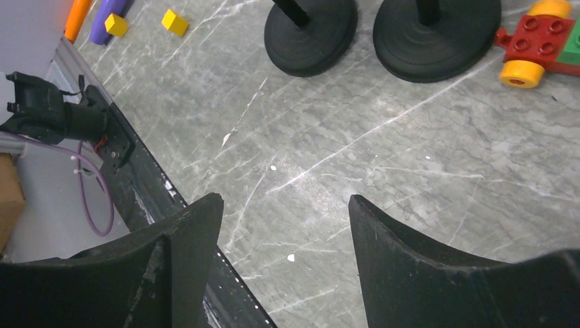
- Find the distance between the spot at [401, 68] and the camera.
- About 28.6 cm from the camera.
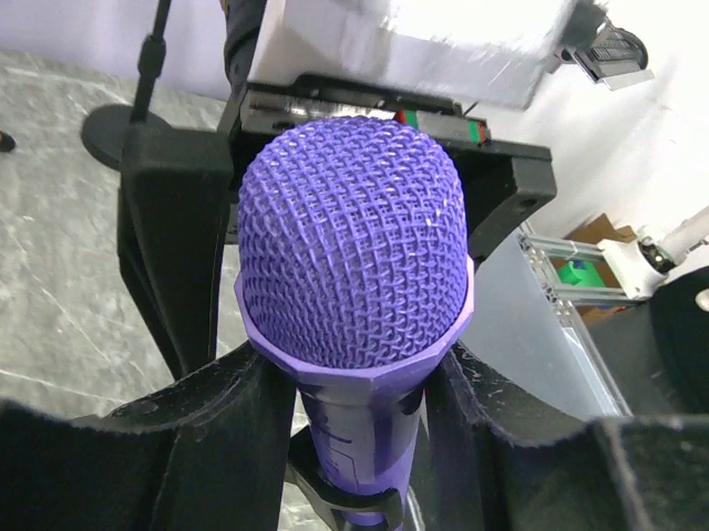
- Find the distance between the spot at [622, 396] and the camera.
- About 80.8 cm from the camera.
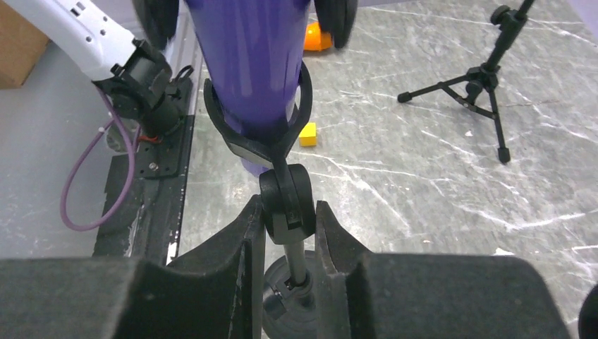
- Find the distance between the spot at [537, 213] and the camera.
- About 39.7 cm from the camera.
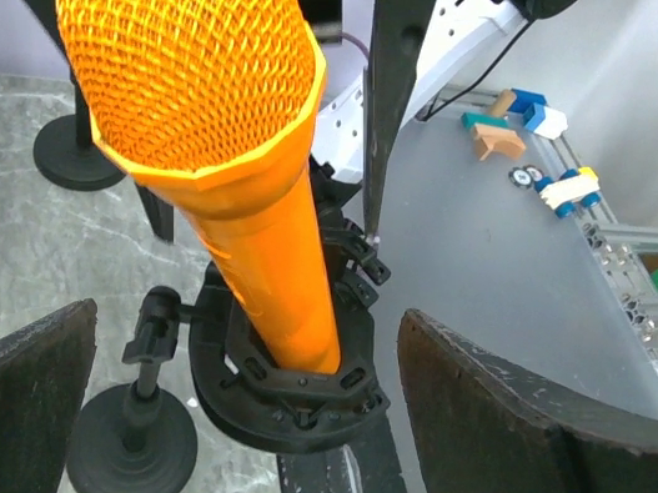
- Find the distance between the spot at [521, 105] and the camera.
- About 93.4 cm from the camera.
